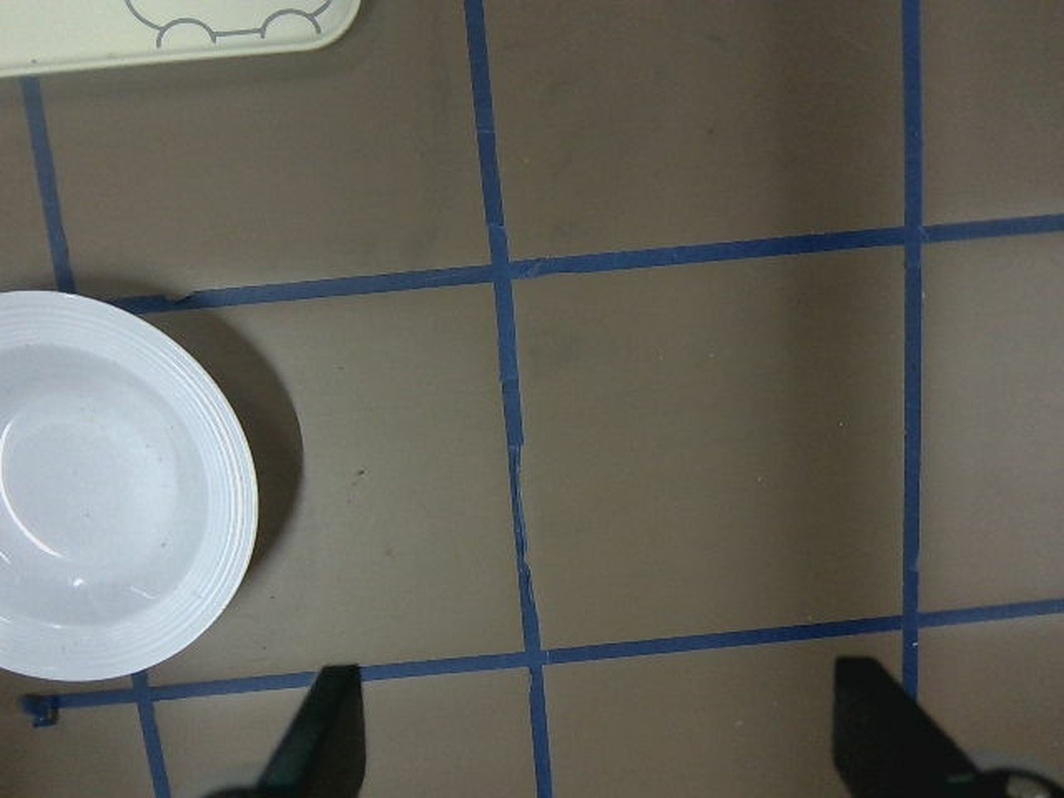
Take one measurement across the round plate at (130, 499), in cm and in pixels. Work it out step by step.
Physical size ≈ 20.7 cm
Opposite edges: (128, 315), (128, 672)
Size in pixels = 672 − 315 = 357 px
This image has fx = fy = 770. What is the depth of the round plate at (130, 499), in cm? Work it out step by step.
Depth = focal length × physical size ÷ size in pixels = 770 × 20.7 ÷ 357 = 44.6 cm
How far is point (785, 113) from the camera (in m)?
0.43
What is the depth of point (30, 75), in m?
0.41
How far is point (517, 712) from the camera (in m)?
0.49
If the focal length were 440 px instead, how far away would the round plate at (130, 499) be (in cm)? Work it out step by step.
Depth = focal length × physical size ÷ size in pixels = 440 × 20.7 ÷ 357 = 25.5 cm
